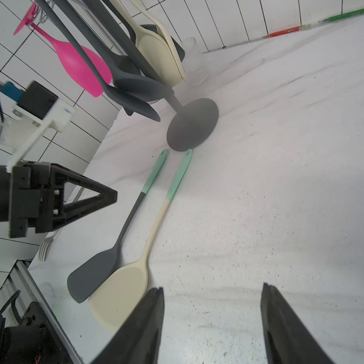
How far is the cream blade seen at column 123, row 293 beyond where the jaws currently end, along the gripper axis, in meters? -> Looks like 0.178 m.
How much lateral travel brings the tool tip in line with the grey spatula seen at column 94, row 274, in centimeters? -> 22.2 cm to the left, approximately.
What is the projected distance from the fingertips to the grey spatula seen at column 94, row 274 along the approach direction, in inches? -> Approximately 8.2 in.
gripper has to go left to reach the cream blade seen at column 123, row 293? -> yes
